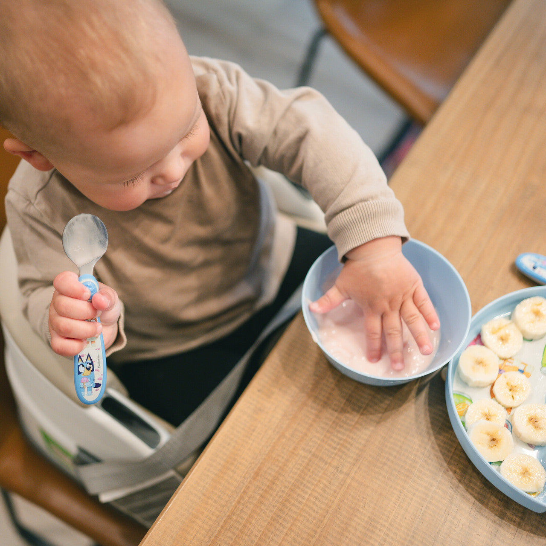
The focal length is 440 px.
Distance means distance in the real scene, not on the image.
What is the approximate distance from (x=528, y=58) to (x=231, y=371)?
30.2 inches

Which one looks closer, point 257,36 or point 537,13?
point 537,13

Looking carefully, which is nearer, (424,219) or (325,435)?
(325,435)

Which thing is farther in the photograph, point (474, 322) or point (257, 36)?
point (257, 36)

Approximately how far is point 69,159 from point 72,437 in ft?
1.42

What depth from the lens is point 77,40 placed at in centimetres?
37

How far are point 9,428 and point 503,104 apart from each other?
102cm

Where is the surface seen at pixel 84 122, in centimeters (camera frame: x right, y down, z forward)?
(-17, -14, 40)

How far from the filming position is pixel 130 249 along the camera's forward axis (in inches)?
26.1

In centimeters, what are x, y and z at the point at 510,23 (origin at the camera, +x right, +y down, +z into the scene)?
(45, -47, 84)

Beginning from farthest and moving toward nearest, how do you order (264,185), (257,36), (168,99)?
(257,36) → (264,185) → (168,99)

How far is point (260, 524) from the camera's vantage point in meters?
0.45

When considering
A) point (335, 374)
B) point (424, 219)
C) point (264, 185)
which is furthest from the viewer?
point (264, 185)

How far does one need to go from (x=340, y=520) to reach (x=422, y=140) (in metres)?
0.55

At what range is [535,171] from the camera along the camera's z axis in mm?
665

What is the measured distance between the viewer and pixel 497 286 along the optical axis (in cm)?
57

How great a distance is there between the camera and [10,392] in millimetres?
780

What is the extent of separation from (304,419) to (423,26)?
1289 mm

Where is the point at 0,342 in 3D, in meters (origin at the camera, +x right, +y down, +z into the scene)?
(-0.44, 0.11, 0.72)

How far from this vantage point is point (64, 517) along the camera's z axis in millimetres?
737

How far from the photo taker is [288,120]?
62cm

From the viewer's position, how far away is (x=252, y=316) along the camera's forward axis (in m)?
0.86

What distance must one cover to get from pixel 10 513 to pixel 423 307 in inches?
44.8
